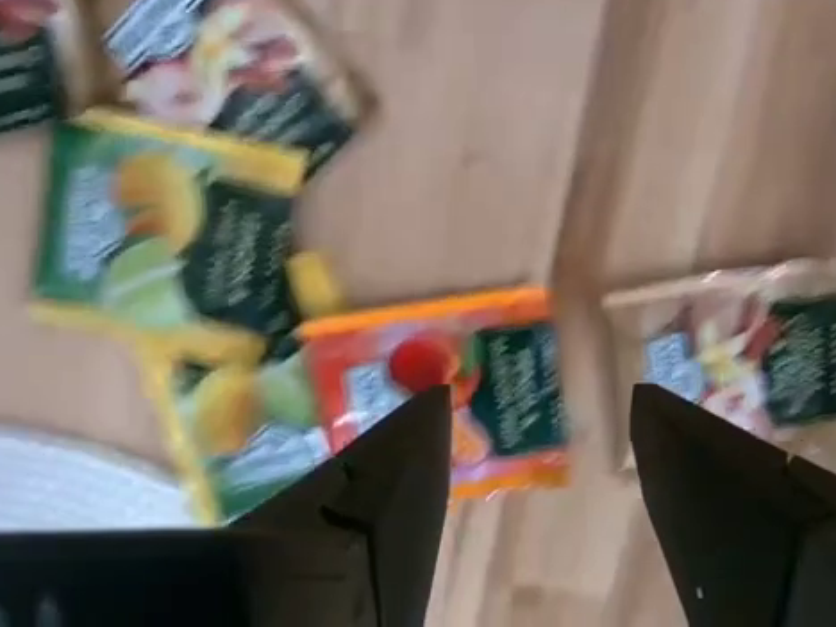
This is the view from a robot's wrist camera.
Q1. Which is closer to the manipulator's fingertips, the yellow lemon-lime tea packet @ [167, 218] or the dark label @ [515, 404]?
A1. the dark label

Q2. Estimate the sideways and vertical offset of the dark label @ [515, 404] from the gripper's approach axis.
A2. left 0.5 cm, down 3.7 cm

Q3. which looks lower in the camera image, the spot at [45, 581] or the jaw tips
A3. the spot at [45, 581]

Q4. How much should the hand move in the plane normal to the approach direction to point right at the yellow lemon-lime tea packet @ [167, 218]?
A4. left 10.6 cm, up 2.1 cm

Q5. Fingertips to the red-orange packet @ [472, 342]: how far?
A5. 7.1 cm

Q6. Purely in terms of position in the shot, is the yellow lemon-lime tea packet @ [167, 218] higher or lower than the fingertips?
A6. higher

